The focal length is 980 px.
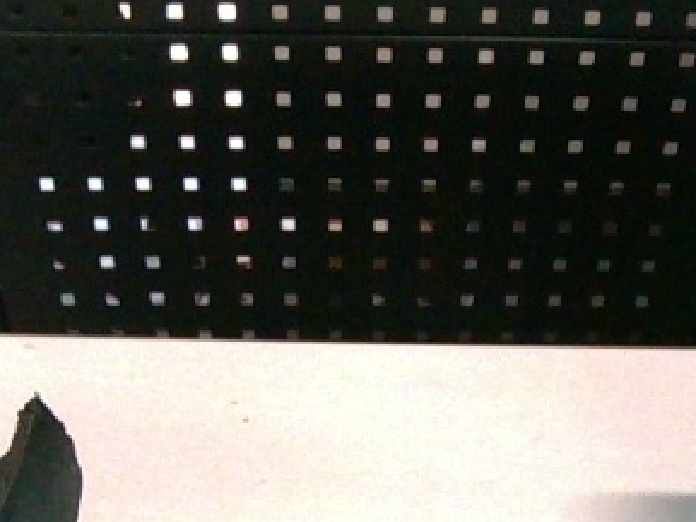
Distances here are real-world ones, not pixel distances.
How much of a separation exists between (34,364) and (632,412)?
30.9cm

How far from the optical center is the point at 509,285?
811 mm

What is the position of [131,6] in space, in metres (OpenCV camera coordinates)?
(-0.151, -0.179, 0.688)

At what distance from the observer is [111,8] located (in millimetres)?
690

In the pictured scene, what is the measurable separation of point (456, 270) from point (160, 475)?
40.4 centimetres

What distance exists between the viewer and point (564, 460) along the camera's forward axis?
0.453 m

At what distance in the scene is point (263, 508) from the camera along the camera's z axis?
0.433 m

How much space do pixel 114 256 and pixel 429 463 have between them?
420mm

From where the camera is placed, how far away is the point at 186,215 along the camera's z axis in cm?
77.7

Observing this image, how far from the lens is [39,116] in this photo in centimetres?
73.3

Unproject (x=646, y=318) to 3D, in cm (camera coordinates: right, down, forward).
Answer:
(25.7, 5.0, 82.7)

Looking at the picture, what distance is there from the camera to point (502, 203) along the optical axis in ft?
2.531

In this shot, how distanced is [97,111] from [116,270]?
138 millimetres

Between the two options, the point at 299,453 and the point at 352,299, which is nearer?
the point at 299,453

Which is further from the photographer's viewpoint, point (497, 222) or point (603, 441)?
point (497, 222)

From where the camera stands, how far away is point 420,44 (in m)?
0.701

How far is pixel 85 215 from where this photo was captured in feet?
2.546

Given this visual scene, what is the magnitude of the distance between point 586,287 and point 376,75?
25.8 centimetres

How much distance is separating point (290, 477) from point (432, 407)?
0.082 meters

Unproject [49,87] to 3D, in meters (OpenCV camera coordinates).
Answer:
(-0.217, -0.127, 0.721)
